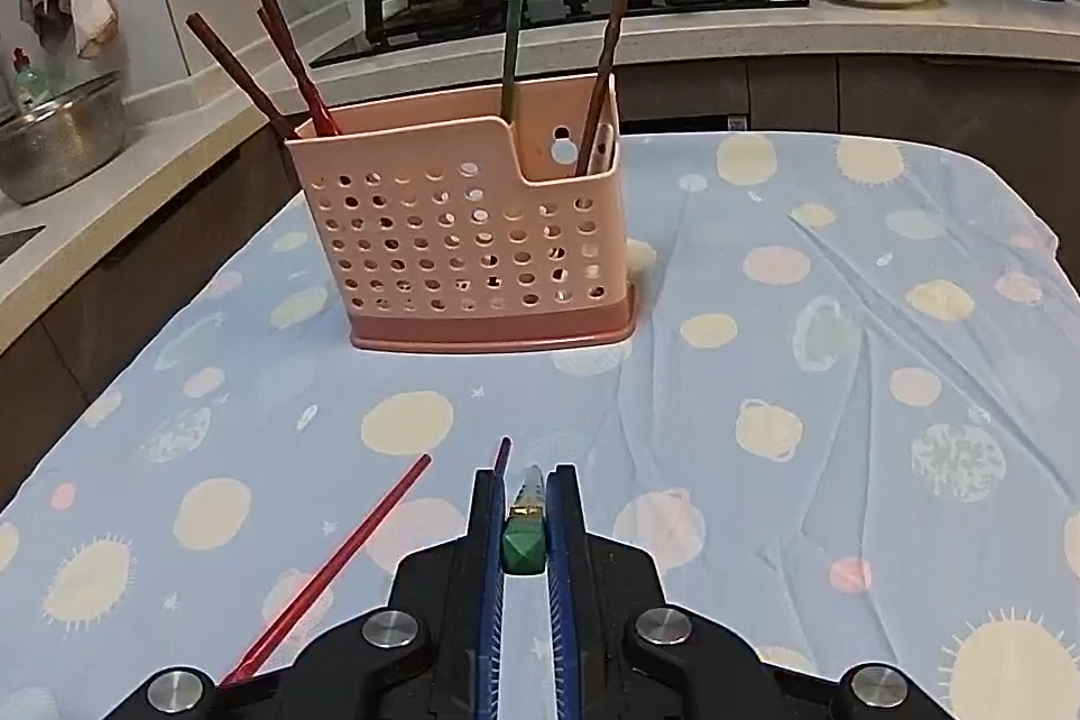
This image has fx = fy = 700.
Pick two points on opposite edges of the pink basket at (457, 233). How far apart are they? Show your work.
True span ≈ 15.9 cm
Opposite edges: (448, 91), (478, 352)
Apparent span = √((478 − 448)² + (352 − 91)²) = 263 px
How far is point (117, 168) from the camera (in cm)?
80.5
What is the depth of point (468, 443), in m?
0.358
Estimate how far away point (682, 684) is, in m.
0.070
